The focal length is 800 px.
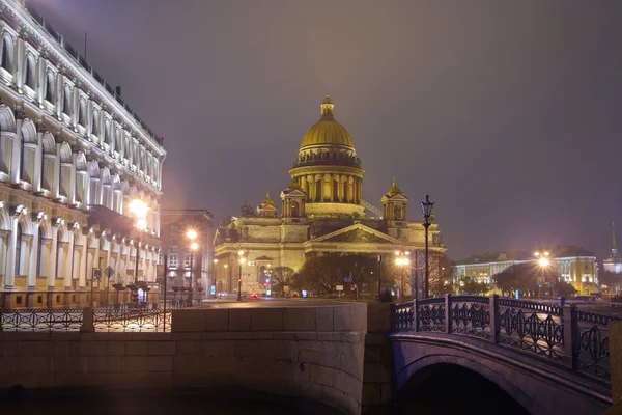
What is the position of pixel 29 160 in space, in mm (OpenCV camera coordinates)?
(-16770, -2810, 47844)

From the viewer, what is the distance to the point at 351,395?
77.1ft

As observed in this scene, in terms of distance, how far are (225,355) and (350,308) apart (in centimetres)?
536

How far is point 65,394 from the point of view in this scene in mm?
27062

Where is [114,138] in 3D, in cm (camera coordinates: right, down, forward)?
(-1688, -592, 6900)

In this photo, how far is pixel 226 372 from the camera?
27188 millimetres

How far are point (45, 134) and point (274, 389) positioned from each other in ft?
97.1

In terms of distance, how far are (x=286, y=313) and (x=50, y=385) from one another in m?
8.29

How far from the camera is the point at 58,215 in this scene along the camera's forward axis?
51.9m

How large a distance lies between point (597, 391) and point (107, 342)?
62.3 ft

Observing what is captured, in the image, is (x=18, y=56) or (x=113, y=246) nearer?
(x=18, y=56)

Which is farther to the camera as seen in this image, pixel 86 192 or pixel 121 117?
pixel 121 117

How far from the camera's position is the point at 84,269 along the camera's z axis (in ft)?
191

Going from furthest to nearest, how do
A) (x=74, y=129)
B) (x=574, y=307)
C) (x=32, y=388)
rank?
(x=74, y=129) → (x=32, y=388) → (x=574, y=307)

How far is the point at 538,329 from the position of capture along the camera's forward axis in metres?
15.1

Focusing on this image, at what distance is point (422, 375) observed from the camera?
21.4 m

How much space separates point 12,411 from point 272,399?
27.4ft

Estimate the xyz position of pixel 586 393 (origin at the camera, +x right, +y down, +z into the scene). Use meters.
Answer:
(4.32, 2.92, 12.61)

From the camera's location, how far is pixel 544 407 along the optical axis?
14.0 meters

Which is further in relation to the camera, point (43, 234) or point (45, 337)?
point (43, 234)

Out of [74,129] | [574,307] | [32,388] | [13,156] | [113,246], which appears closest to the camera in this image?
[574,307]

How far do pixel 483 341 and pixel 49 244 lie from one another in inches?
1539

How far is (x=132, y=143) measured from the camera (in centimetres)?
7588
